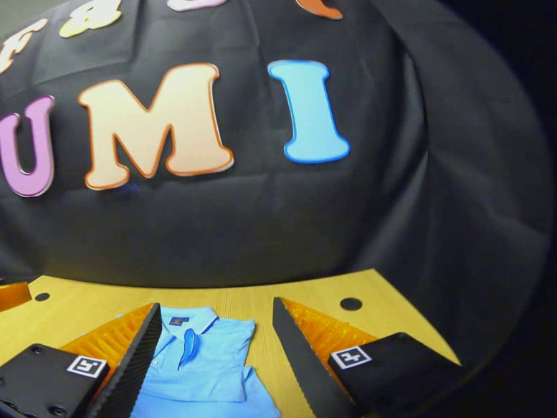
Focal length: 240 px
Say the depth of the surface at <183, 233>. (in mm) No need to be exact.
485 millimeters

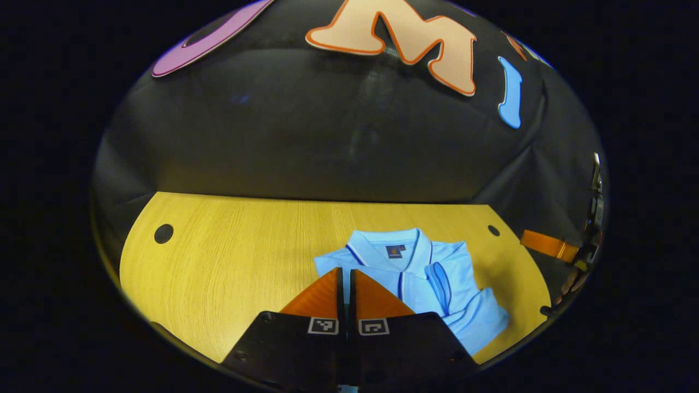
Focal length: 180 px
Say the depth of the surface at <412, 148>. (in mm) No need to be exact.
297 millimeters

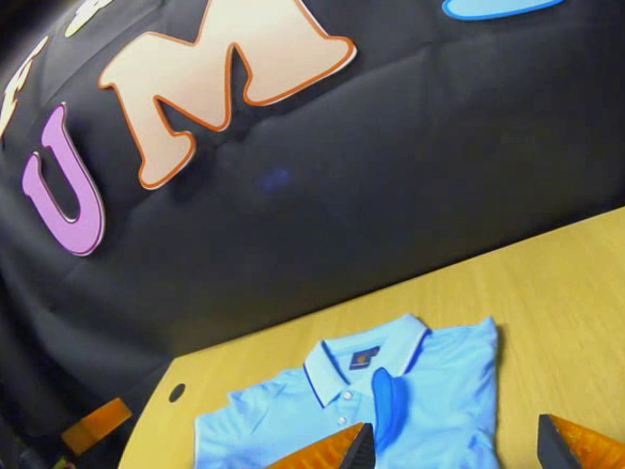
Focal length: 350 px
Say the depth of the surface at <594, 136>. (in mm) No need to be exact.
318 millimeters

